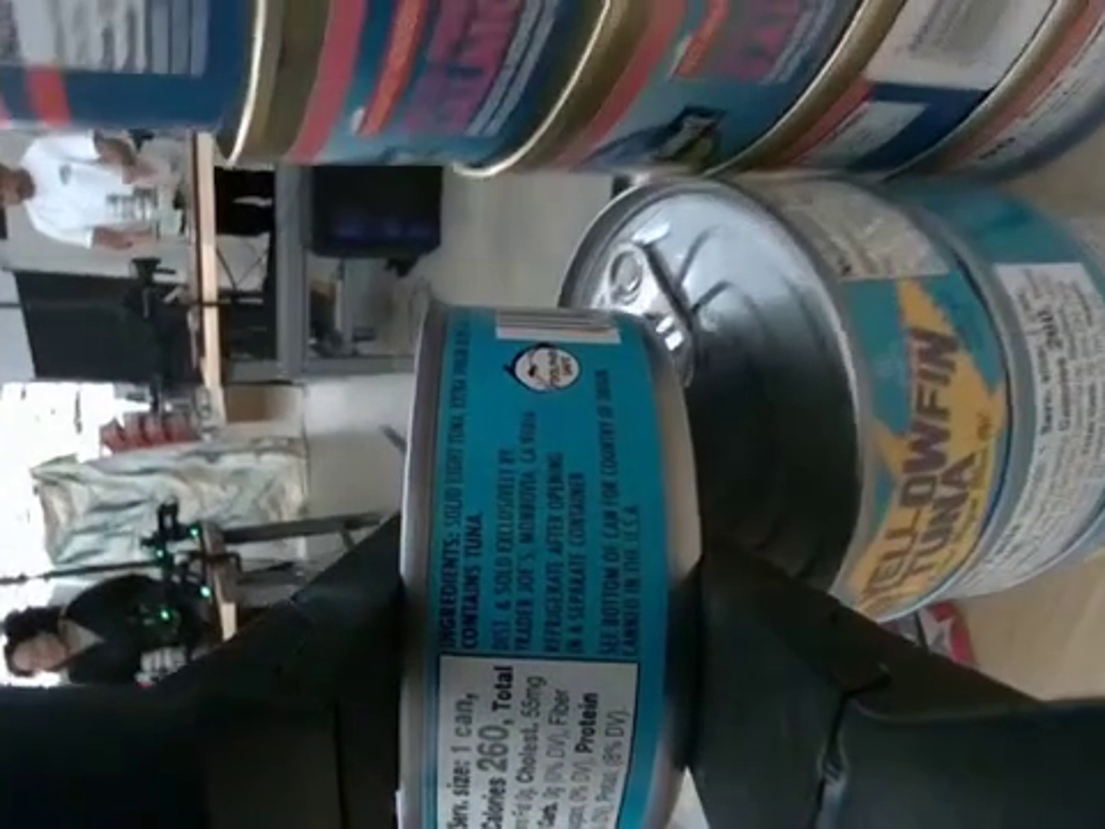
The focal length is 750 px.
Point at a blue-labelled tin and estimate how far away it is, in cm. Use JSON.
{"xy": [1043, 284], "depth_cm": 11.2}
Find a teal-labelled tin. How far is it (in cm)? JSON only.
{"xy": [726, 58], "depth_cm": 10.6}
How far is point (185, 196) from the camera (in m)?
2.920
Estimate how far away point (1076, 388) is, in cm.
11.0
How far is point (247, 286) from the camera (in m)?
3.213
